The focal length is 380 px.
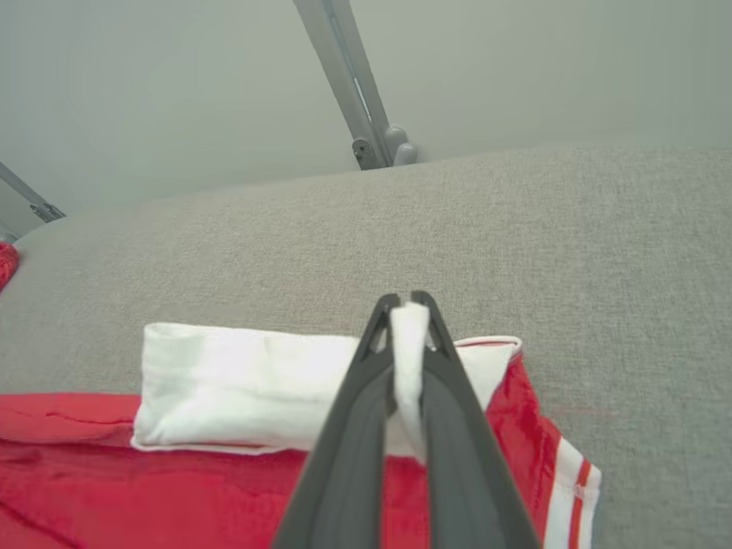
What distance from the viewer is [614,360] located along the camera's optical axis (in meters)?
0.171

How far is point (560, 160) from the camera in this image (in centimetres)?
28.4

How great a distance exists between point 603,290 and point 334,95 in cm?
56.6

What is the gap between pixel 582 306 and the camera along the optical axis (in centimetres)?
19.3

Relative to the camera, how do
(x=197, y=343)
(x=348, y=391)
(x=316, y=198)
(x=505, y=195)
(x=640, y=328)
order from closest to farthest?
(x=348, y=391)
(x=197, y=343)
(x=640, y=328)
(x=505, y=195)
(x=316, y=198)

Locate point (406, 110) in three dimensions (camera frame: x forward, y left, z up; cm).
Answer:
(63.2, -6.9, 27.6)

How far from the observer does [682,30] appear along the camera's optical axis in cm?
43.2

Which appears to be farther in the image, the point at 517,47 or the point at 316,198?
the point at 517,47

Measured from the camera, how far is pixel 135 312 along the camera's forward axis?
0.323 metres

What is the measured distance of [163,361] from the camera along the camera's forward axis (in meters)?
0.132

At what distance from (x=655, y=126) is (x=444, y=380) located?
66.9 cm

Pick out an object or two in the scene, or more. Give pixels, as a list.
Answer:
- white sleeve cloth [409, 335]

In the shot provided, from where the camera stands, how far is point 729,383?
0.149 m

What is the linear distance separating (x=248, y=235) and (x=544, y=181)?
25.3 centimetres

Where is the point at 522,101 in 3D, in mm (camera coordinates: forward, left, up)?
(563, -242, 268)

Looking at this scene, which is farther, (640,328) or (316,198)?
(316,198)

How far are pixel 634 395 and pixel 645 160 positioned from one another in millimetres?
187

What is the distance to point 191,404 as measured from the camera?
0.130 m
